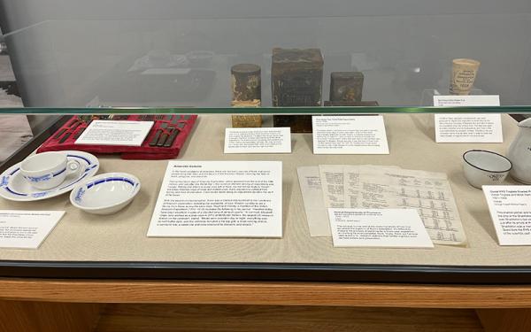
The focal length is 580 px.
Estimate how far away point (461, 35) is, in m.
1.098
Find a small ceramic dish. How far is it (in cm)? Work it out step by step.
Pixel: (105, 193)
Edges: (70, 201), (139, 184)
Size in pixels = sqrt((139 - 70)^2 + (201 - 184)^2) = 71 px
Real size ≈ 11.8 cm
Depth = focal length * real size / size in pixels = 580 * 11.8 / 71 = 96.4 cm
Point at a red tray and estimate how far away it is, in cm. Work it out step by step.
Pixel: (127, 151)
Edges: (37, 150), (189, 132)
Size in pixels = sqrt((189 - 37)^2 + (150 - 132)^2) = 153 px
Real size ≈ 29.7 cm
Depth = focal length * real size / size in pixels = 580 * 29.7 / 153 = 112.6 cm
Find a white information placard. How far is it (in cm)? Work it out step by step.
Pixel: (219, 200)
Edges: (155, 205), (280, 195)
Size in pixels = sqrt((280 - 155)^2 + (205 - 195)^2) = 125 px
Real size ≈ 20.4 cm
Depth = focal length * real size / size in pixels = 580 * 20.4 / 125 = 94.7 cm
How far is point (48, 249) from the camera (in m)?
0.875
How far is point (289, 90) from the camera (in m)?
0.902
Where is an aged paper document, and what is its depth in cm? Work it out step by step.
Pixel: (407, 196)
Edges: (344, 173), (460, 220)
Size in pixels = sqrt((460 - 344)^2 + (220 - 173)^2) = 125 px
Real size ≈ 20.8 cm
Depth = focal length * real size / size in pixels = 580 * 20.8 / 125 = 96.5 cm
